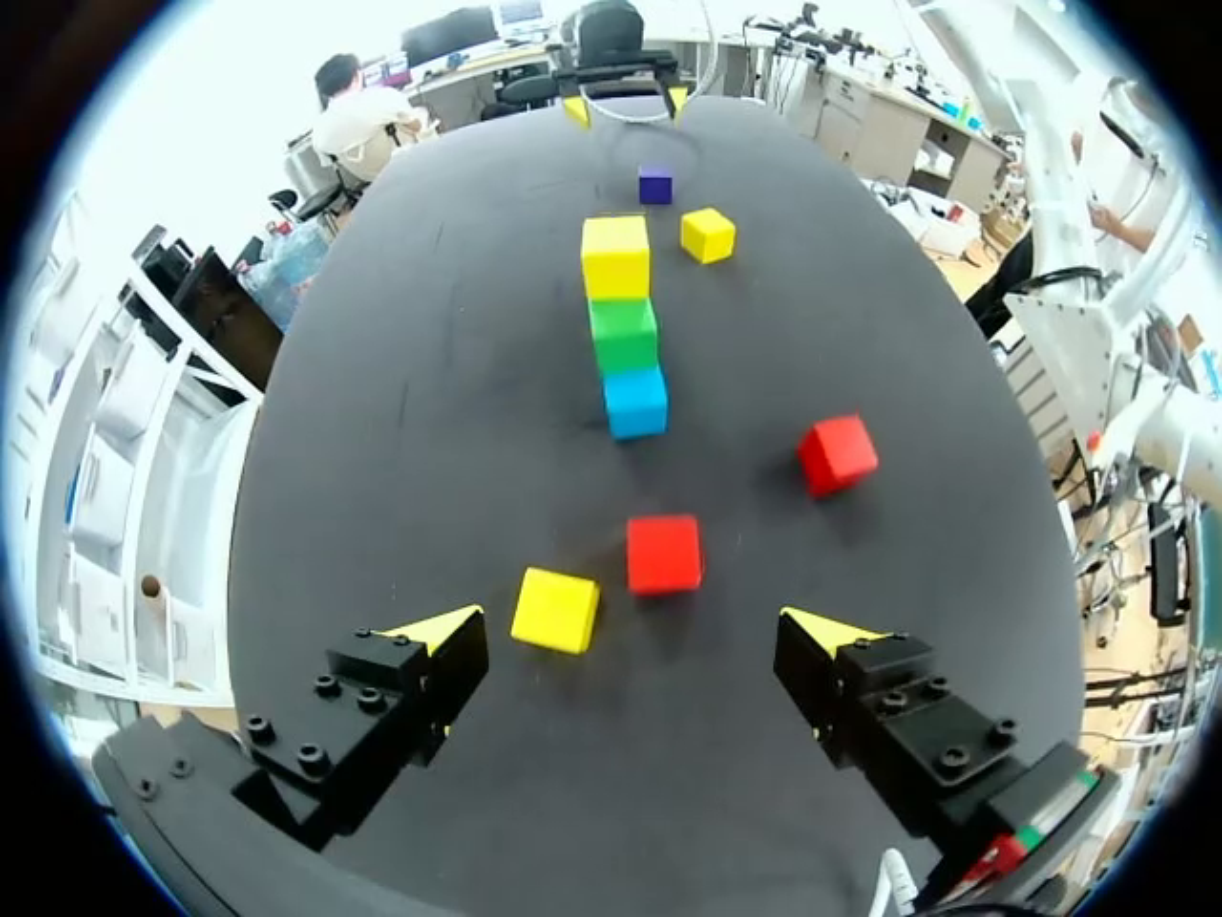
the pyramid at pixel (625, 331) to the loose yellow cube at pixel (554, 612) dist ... 12.8 cm.
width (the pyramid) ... 3.1 cm.
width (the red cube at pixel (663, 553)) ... 3.2 cm.
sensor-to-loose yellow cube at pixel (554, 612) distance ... 15.9 cm.
